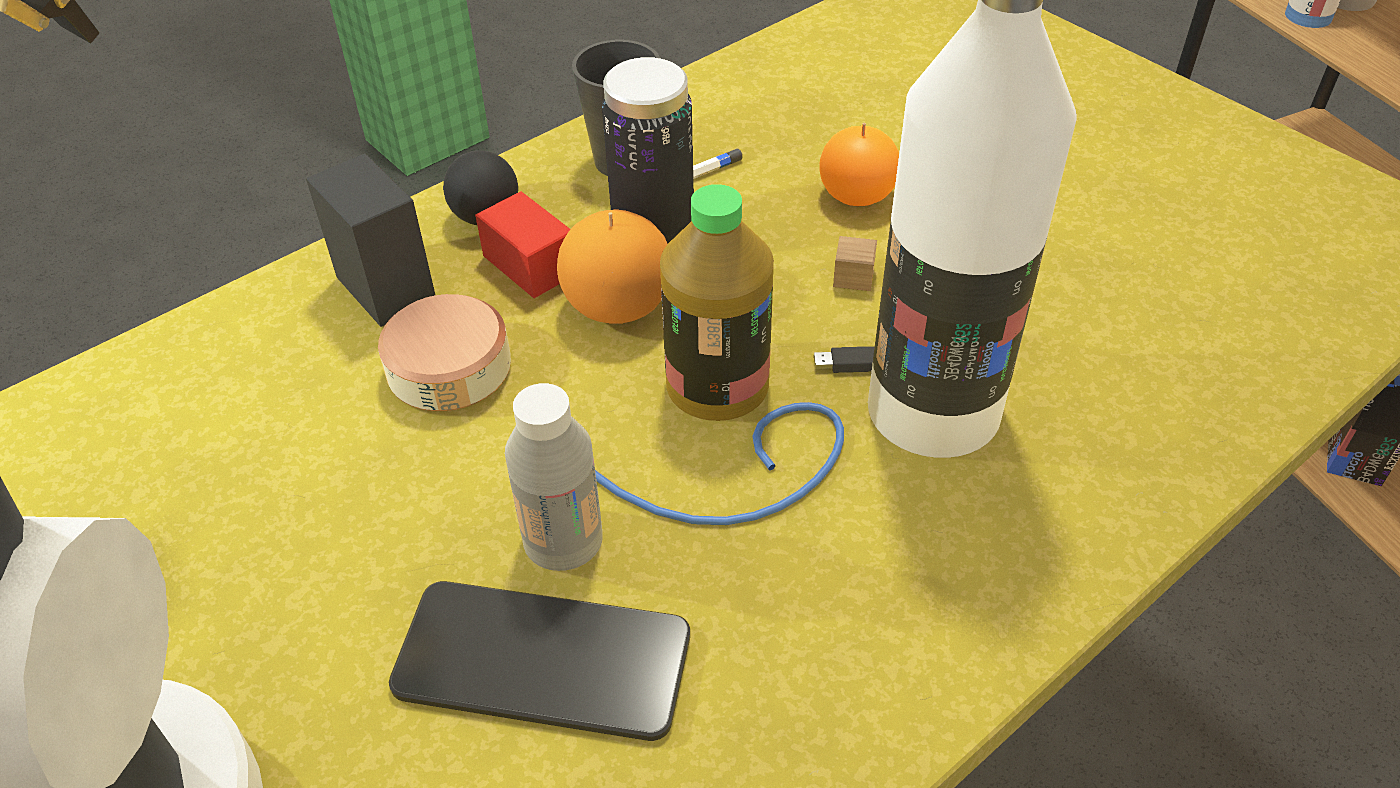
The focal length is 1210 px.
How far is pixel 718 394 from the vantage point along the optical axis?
0.780 metres

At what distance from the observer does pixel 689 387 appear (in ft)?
2.567

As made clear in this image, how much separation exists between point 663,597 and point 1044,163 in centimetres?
32.0

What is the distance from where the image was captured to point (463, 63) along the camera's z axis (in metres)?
2.147

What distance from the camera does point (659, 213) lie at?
86.8 cm

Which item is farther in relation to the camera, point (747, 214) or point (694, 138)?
point (694, 138)

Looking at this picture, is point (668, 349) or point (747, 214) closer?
point (668, 349)

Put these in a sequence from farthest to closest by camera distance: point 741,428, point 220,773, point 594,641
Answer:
point 741,428
point 594,641
point 220,773

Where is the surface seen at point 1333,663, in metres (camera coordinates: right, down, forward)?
(0.785, 0.334, 1.500)

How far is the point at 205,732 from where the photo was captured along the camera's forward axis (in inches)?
24.12

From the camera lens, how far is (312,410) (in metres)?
0.810

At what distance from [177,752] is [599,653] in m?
0.219

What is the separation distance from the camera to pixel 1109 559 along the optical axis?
0.719 meters

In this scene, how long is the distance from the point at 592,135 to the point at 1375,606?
48.13 inches

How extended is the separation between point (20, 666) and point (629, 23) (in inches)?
90.99

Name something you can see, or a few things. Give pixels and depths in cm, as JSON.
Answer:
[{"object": "bottle", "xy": [717, 310], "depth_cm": 72.6}, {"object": "block", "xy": [522, 242], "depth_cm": 86.1}]

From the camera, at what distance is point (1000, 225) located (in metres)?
0.636

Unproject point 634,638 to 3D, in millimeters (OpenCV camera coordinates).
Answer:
(-37, 137, 677)
